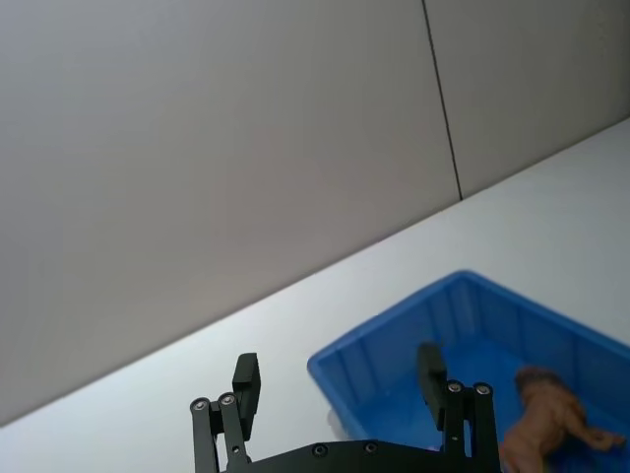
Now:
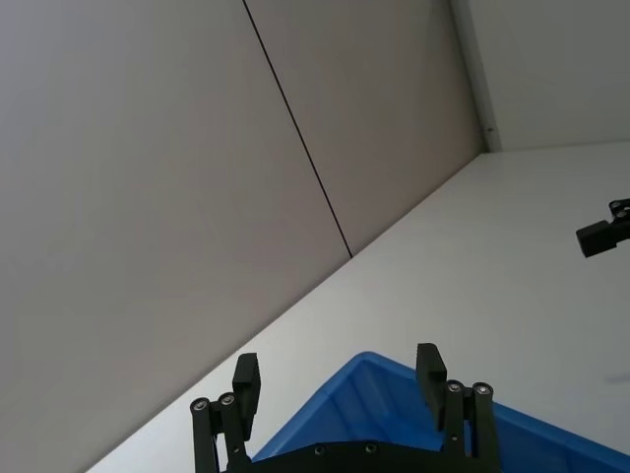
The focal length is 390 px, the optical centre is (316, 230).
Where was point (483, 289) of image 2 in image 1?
[601, 246]
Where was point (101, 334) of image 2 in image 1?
[237, 217]
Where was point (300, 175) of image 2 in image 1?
[429, 109]
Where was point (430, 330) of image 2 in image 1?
[533, 272]
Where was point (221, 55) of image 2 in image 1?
out of view
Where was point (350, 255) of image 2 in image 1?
[460, 198]
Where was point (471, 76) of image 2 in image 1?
out of view
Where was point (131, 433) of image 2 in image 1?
[247, 303]
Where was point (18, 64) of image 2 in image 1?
out of view
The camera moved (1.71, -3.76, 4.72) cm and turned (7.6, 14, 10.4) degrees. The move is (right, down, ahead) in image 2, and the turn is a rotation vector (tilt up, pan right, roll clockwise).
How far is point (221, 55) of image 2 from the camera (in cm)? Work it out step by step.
In image 1: out of view, so can't triangulate
Depth by eye: about 50.9 cm
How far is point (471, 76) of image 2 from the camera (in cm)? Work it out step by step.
In image 1: out of view, so can't triangulate
Depth by eye: about 80.0 cm
